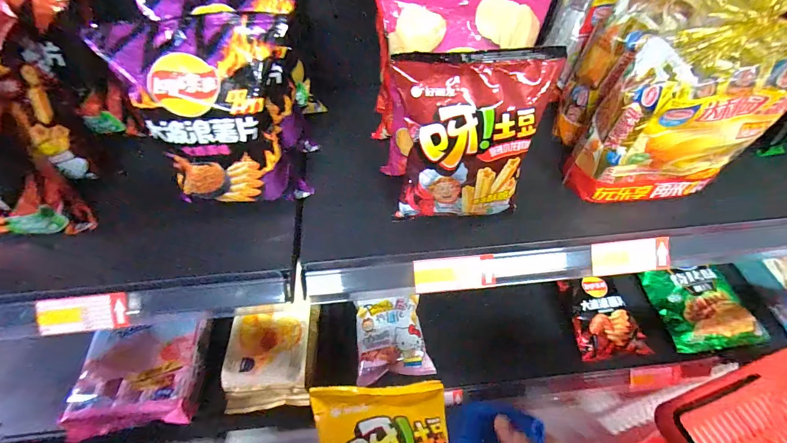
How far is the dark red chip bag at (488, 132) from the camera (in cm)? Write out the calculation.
Endpoints: (391, 66), (564, 66)
Real size ≈ 17.5 cm
Size in pixels = 564 - 391 = 173 px
Focal length ≈ 360 px
Depth = focal length · real size / size in pixels = 360 · 17.5 / 173 = 36.4 cm
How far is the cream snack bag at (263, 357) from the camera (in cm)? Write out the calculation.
Endpoints: (266, 306), (266, 409)
Real size ≈ 17.2 cm
Size in pixels = 409 - 306 = 103 px
Depth = focal length · real size / size in pixels = 360 · 17.2 / 103 = 60.1 cm
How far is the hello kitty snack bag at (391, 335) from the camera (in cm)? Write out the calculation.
Endpoints: (372, 298), (372, 384)
Real size ≈ 15.2 cm
Size in pixels = 384 - 298 = 86 px
Depth = focal length · real size / size in pixels = 360 · 15.2 / 86 = 63.6 cm
